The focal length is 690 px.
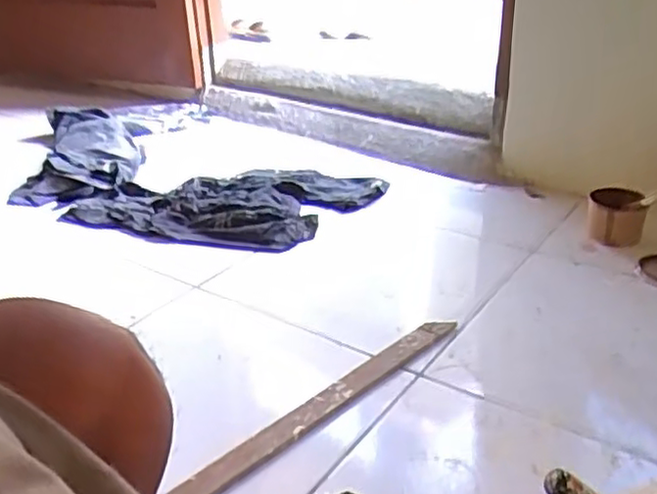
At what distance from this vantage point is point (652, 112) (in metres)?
1.40

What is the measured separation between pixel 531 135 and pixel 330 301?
0.55 metres

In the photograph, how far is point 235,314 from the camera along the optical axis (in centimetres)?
100.7

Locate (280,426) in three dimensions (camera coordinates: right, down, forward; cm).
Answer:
(-5.6, 20.8, 79.8)

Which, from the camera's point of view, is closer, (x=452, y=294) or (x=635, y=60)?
(x=452, y=294)

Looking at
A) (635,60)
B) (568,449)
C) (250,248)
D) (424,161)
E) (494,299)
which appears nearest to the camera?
(568,449)

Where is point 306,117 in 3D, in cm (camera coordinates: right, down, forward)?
(-5.7, -34.3, 184.5)

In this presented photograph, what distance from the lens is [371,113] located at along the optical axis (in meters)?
1.74

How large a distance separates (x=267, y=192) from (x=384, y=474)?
732 mm

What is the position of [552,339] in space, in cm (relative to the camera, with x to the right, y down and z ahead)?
(32.1, 13.2, 98.1)

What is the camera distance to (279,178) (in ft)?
4.74

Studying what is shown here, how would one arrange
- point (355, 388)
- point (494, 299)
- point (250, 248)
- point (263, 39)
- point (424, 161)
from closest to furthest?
point (355, 388) → point (494, 299) → point (250, 248) → point (424, 161) → point (263, 39)

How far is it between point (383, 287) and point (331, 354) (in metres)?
0.28

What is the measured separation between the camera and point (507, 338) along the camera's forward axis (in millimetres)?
991

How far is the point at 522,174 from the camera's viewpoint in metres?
1.43

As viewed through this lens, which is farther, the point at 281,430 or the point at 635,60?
the point at 635,60

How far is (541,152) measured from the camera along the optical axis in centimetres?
141.4

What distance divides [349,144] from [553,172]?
0.53 meters

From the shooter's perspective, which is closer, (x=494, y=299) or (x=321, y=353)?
(x=321, y=353)

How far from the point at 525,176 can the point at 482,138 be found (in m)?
0.17

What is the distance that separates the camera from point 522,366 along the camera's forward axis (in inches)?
38.05

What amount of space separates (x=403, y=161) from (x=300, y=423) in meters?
0.92

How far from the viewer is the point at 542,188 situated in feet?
4.75
